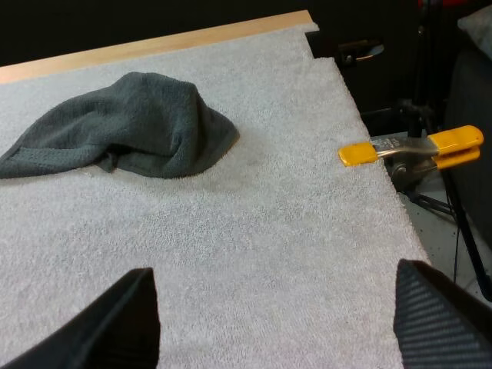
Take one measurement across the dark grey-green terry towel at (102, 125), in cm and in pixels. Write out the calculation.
True span ~ 22.0 cm
Edge pixels: (32, 125), (233, 125)
Span in the image = 233 - 32 = 201 px
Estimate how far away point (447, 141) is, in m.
0.47
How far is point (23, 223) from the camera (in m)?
0.44
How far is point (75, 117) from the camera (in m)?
0.50
